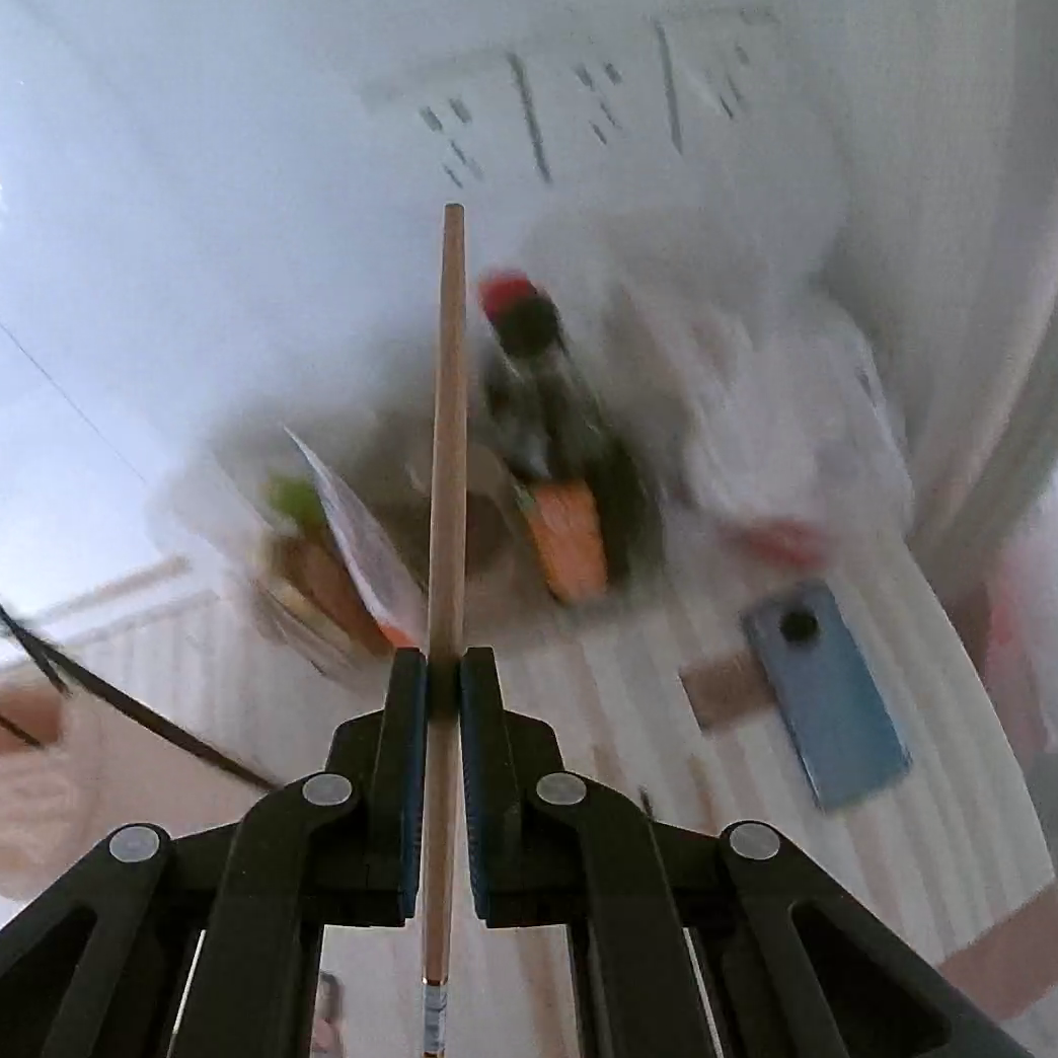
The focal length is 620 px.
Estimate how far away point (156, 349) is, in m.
0.36
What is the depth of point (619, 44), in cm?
25.8
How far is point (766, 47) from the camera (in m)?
0.26
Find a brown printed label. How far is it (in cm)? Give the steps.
Pixel: (560, 515)
Opposite edges: (537, 550), (600, 529)
Size in pixels = √((600 − 537)² + (550 − 529)²) = 66 px
Physical size ≈ 3.9 cm
Distance from the camera = focal length × physical size / size in pixels = 620 × 3.9 / 66 = 36.6 cm
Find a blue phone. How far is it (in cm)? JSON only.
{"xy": [848, 744], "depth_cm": 32.2}
